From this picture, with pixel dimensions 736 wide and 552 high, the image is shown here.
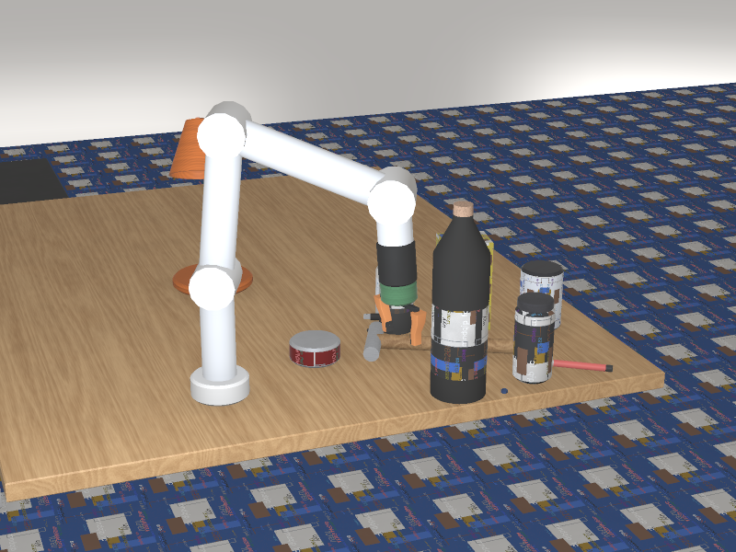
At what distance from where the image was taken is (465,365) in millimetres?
2050

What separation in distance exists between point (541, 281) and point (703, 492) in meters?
1.281

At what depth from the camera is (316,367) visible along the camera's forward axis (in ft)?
7.195

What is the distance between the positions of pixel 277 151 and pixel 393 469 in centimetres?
166.4

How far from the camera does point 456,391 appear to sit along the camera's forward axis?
206.5 centimetres

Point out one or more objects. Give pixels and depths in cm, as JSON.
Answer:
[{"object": "can", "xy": [315, 349], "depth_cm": 218.2}, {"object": "marker", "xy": [582, 365], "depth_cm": 218.7}]

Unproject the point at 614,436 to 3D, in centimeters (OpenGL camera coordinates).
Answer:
(66.5, -43.4, -361.3)

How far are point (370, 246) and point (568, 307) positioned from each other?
1.615ft

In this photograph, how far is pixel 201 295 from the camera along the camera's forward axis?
78.83 inches

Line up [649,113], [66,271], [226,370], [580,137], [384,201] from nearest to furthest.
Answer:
[384,201]
[226,370]
[66,271]
[580,137]
[649,113]

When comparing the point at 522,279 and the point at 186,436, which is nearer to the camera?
the point at 186,436

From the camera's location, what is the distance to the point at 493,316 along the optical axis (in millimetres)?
2403

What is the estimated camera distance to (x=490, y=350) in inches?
88.19

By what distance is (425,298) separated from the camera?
2485mm

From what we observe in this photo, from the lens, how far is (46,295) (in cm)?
249.1

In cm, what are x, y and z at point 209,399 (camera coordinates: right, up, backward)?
(-24.4, -19.0, -205.5)

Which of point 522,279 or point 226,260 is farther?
point 522,279

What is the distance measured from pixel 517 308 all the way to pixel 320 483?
138.2cm
